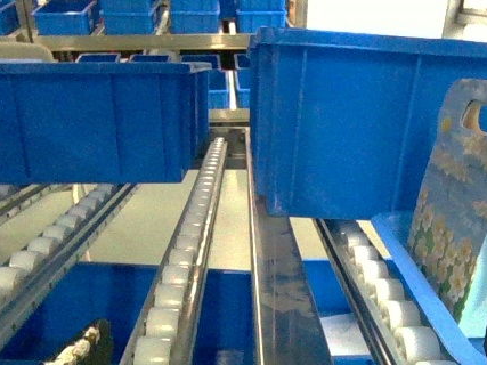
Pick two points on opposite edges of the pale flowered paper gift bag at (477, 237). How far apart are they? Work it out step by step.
Actual size ≈ 16.8 cm
Edges: (477, 80), (477, 337)
Size in the image = 337 − 80 = 257 px
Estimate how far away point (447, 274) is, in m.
0.303
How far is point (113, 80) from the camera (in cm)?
62.9
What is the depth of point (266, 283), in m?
0.336
